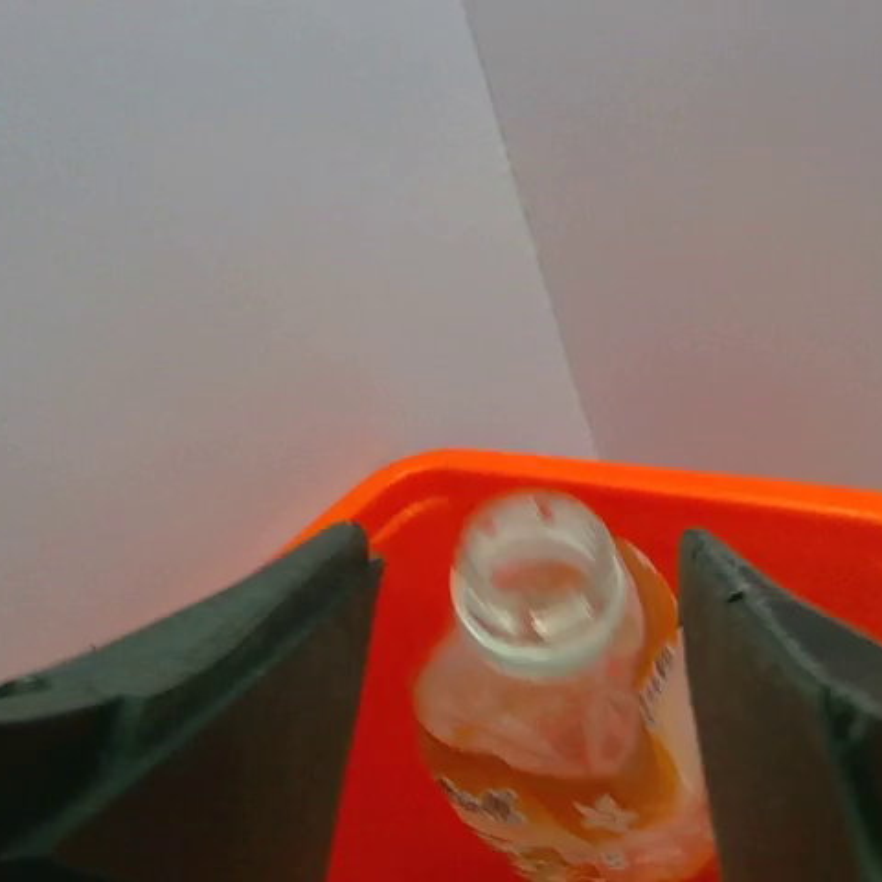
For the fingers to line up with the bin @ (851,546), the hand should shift 5 in to the right.
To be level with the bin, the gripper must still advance 4 in.
